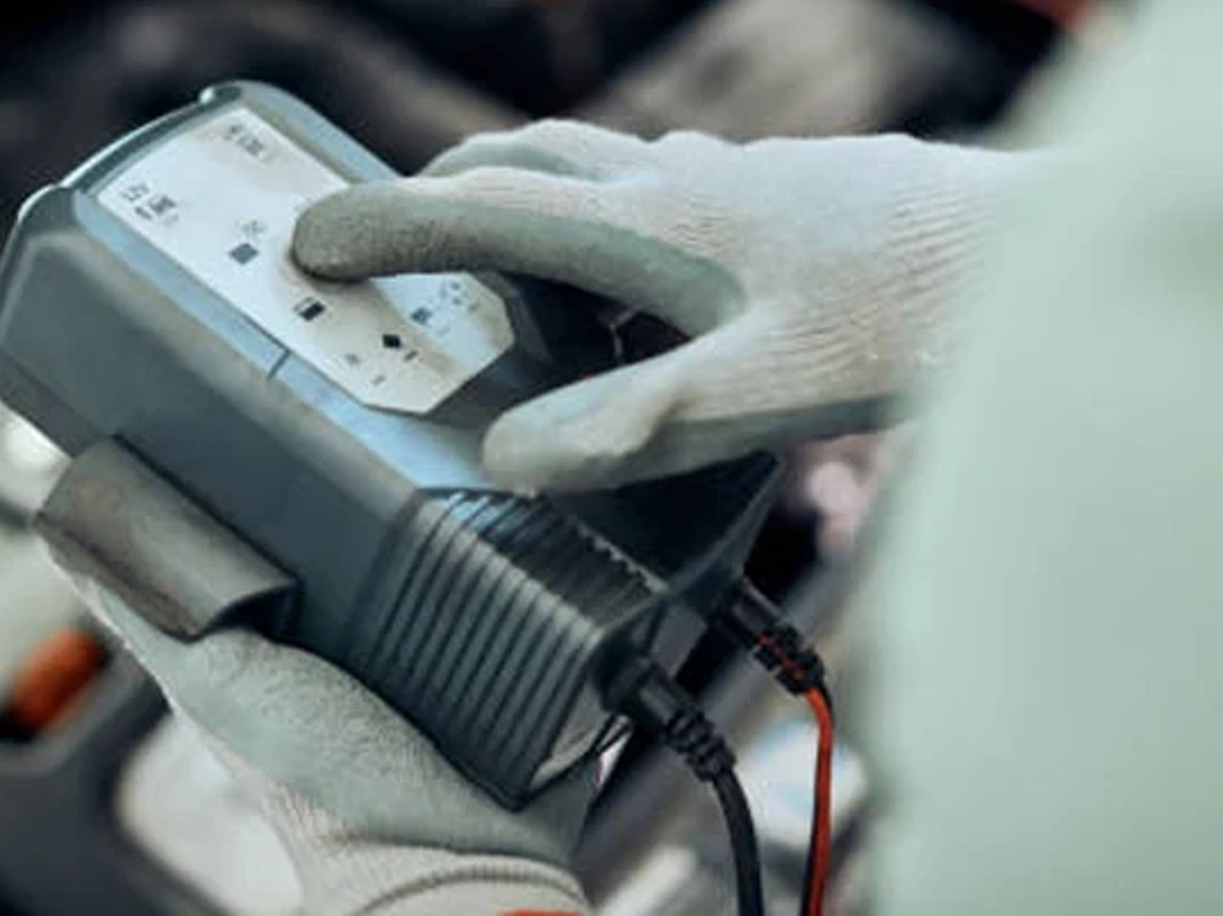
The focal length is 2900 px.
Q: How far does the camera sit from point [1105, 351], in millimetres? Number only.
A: 522
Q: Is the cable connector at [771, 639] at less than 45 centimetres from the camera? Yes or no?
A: No.
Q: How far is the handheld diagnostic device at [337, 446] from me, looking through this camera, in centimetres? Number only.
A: 69.6
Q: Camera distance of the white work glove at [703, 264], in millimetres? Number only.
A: 716
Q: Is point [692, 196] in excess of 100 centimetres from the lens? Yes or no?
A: No.
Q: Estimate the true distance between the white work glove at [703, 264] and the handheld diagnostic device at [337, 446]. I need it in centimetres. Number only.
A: 10.1
